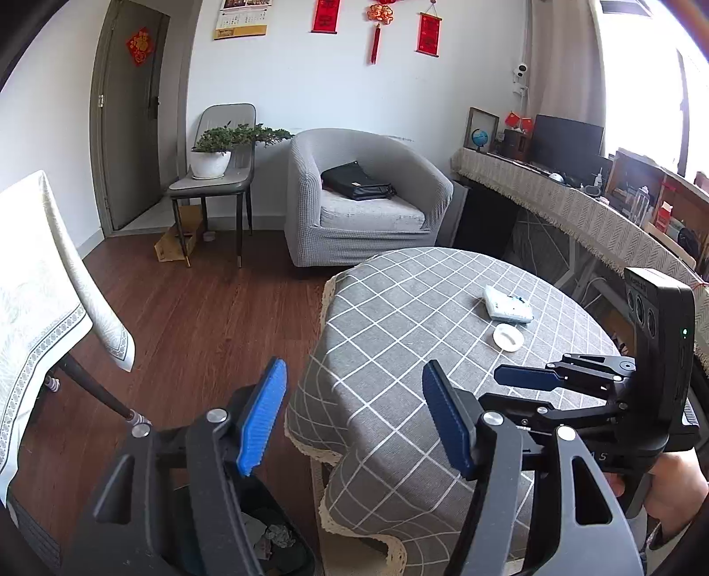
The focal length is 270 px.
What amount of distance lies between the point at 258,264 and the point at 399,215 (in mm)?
735

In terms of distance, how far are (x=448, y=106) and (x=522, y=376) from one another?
1.781 metres

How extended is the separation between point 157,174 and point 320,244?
2186mm

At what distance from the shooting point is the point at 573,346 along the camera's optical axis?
297 mm

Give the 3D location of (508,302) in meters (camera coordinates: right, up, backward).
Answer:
(0.215, -0.013, -0.334)

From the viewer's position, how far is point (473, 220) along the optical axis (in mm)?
1542

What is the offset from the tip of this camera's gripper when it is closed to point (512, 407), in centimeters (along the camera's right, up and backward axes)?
(10.0, -3.6, -0.8)

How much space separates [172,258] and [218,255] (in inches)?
11.22

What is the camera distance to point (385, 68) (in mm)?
1182

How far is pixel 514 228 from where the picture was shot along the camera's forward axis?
1616 mm

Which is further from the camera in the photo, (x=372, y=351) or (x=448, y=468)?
(x=372, y=351)

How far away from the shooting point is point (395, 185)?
1.323 meters

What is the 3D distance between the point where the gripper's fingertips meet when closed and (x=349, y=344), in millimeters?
137

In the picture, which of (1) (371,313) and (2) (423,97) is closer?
(1) (371,313)

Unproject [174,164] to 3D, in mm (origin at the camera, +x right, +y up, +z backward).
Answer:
(-1722, 1253, -2004)

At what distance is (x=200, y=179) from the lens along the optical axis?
1.119 meters

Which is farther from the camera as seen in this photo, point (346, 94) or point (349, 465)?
point (346, 94)

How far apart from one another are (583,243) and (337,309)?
100.1 cm

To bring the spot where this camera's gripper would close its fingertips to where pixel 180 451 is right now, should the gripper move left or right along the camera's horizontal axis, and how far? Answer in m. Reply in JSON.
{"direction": "left", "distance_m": 0.052}

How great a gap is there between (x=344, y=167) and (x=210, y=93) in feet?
3.147

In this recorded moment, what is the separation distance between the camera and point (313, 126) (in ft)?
4.437

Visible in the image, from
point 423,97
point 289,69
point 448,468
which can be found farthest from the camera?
point 423,97

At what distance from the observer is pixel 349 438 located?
19.6 centimetres

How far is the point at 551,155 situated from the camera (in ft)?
3.857

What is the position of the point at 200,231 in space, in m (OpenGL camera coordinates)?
(-0.924, 0.381, -1.446)

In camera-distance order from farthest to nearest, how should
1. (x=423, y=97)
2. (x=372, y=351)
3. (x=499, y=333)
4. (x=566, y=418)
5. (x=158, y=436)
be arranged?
(x=423, y=97)
(x=499, y=333)
(x=372, y=351)
(x=566, y=418)
(x=158, y=436)

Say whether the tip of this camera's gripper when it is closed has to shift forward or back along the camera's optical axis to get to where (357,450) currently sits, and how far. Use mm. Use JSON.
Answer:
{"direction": "forward", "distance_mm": 55}
